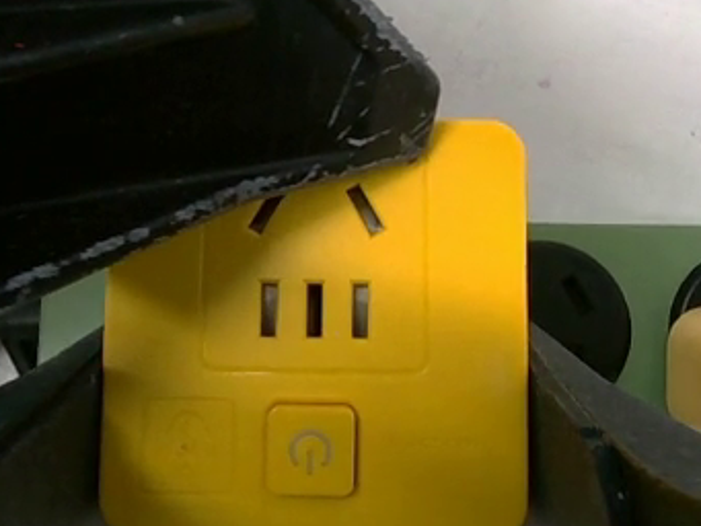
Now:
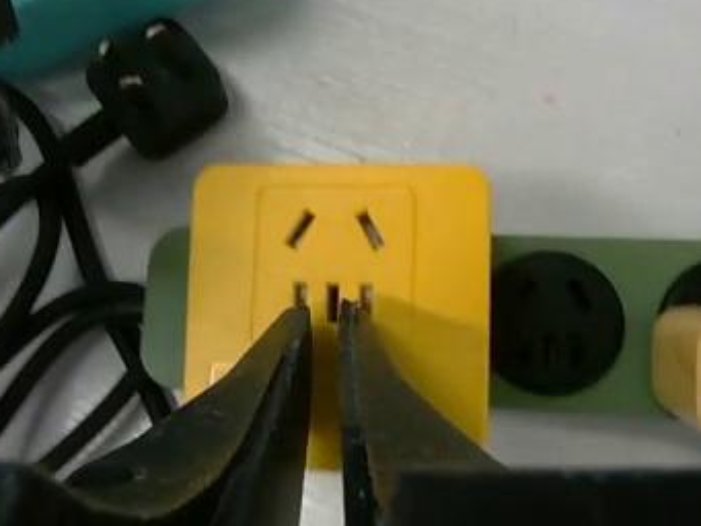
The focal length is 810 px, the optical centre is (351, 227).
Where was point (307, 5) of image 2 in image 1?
out of view
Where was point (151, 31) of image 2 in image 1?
out of view
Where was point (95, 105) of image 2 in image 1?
out of view
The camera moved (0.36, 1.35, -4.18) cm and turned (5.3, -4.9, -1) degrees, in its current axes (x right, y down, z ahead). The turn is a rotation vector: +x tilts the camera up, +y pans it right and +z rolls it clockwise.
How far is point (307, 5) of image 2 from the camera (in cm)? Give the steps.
Match in image 1: out of view, so can't triangulate
Estimated depth ≈ 26.3 cm
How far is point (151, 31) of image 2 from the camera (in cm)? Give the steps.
Match in image 1: out of view, so can't triangulate
Estimated depth ≈ 24.8 cm
